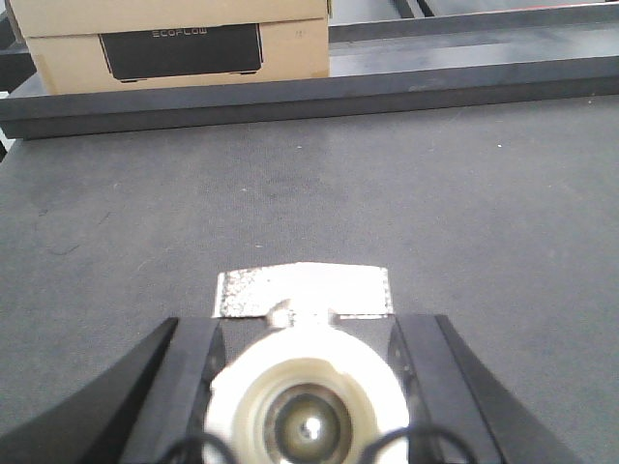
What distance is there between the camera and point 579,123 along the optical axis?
0.787 meters

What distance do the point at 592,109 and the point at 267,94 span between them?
21.63 inches

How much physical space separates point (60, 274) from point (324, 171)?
0.391 meters

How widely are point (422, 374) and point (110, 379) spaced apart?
58mm

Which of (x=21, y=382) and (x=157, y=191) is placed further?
(x=157, y=191)

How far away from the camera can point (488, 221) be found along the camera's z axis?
63.7cm

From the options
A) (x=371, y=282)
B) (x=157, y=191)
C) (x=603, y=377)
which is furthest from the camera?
(x=157, y=191)

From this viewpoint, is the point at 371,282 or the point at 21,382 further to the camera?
the point at 21,382

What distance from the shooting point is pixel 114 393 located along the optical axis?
8.4 cm

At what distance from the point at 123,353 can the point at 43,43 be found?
0.502m

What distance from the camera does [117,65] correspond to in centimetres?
75.6

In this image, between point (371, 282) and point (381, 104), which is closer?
point (371, 282)

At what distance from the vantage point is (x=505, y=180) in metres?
0.695

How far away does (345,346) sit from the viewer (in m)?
0.105

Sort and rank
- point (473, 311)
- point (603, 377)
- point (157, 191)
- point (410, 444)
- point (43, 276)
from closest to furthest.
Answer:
point (410, 444)
point (603, 377)
point (473, 311)
point (43, 276)
point (157, 191)

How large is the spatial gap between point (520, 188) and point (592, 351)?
0.845 feet

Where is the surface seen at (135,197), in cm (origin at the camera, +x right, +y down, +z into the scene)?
(-24.2, -1.9, 71.4)

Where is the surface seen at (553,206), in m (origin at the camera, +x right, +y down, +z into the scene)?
(0.345, -0.006, 0.650)

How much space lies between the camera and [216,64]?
2.507 feet

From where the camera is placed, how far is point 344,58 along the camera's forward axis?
2.857ft

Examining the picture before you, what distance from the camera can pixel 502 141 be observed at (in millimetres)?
762

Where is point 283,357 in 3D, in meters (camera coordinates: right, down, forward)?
(-0.003, 0.031, 0.102)

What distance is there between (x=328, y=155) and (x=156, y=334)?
0.673m
